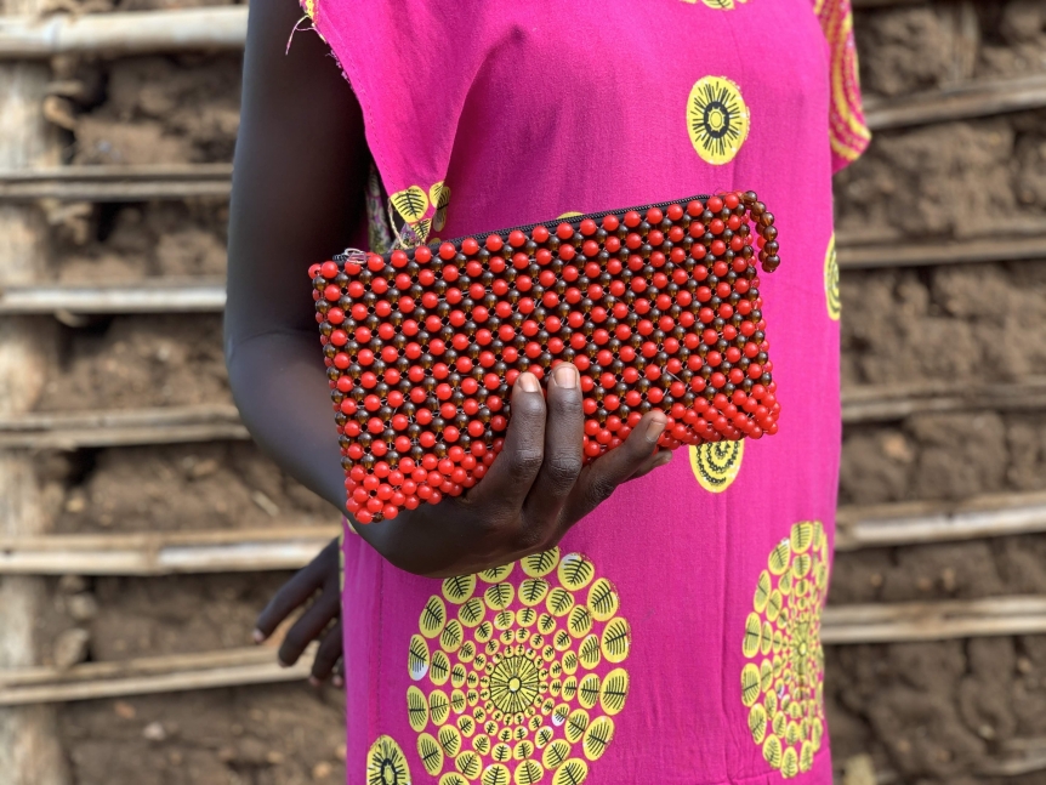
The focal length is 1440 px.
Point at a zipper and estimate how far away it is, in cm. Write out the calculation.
Position in the image: (544, 223)
Endpoints: (336, 256), (711, 194)
Apparent size = √((711 − 336)² + (256 − 194)²) = 380 px
Real size ≈ 18.7 cm
Depth = focal length × real size ÷ apparent size = 1440 × 18.7 ÷ 380 = 70.9 cm
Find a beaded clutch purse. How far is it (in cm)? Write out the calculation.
Position in the image: (539, 319)
Endpoints: (331, 388), (779, 261)
Apparent size = √((779 − 331)² + (388 − 261)²) = 466 px
Real size ≈ 22.8 cm
Depth = focal length × real size ÷ apparent size = 1440 × 22.8 ÷ 466 = 70.5 cm
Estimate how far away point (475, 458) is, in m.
0.702
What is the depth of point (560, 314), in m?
0.711
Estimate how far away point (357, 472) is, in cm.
69.6
